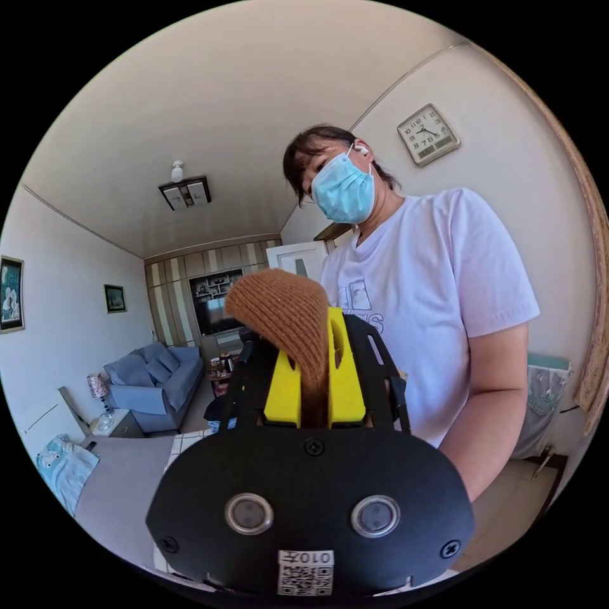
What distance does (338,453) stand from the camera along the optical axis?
0.145 feet

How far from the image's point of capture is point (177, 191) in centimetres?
158.7

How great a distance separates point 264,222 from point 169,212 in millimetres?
2020

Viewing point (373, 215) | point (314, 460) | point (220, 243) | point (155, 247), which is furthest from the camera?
point (220, 243)

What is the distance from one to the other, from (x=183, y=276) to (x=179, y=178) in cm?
277.8

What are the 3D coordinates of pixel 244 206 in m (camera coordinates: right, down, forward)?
(-1.067, -1.782, 2.648)

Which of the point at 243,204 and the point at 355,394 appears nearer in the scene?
the point at 355,394

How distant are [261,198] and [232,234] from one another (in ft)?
5.13

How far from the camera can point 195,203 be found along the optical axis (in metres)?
2.03

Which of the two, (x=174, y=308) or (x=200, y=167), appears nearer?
(x=200, y=167)

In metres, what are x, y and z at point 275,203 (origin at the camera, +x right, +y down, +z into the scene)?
(-0.565, -1.906, 2.814)

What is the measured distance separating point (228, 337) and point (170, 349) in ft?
4.58

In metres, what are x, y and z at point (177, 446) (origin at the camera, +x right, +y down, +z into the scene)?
(-0.954, 1.004, 0.877)

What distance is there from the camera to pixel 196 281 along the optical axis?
12.398 feet

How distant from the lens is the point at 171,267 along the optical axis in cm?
344.9

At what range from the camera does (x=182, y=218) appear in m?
2.33

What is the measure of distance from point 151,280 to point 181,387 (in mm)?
2824

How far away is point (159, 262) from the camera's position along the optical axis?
3303 mm

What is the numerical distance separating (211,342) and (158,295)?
1.73m

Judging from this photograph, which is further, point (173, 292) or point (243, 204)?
point (173, 292)

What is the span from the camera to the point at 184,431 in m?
1.66

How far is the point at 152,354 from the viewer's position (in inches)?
98.61

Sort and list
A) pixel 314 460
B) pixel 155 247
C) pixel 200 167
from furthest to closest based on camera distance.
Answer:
pixel 155 247 → pixel 200 167 → pixel 314 460
